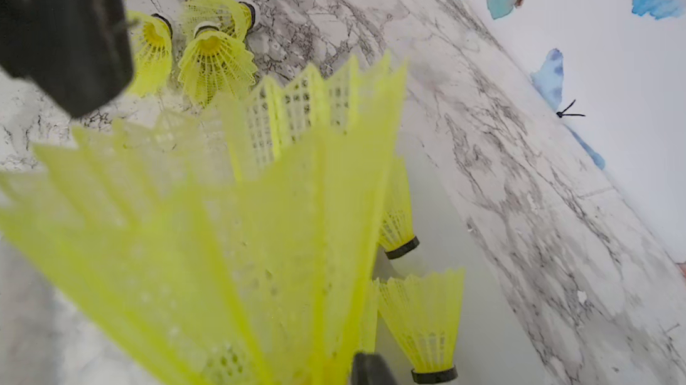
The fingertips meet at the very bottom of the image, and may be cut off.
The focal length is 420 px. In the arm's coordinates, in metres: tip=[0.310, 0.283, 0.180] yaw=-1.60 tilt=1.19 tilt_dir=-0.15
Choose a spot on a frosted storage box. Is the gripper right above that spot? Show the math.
Frosted storage box: at (44, 355)
Where the gripper would land: (288, 384)
Error right in the picture ≈ -0.084 m
Error up in the picture ≈ 0.041 m
Picture right, in the arm's axes = (cos(yaw), sin(yaw)) = (cos(-1.60), sin(-1.60)) = (-0.029, -1.000)
Picture up, in the arm's axes = (-sin(yaw), cos(yaw)) = (1.000, -0.029)
Move = error right × picture right + error up × picture up = -0.084 × (-0.029, -1.000) + 0.041 × (1.000, -0.029) = (0.043, 0.083) m
New position = tip + move = (0.310, 0.283) + (0.043, 0.083) = (0.353, 0.366) m
Length of the move = √(0.043² + 0.083²) = 0.093 m
Lined up (within 0.02 m)? 0.093 ≥ 0.02, so no
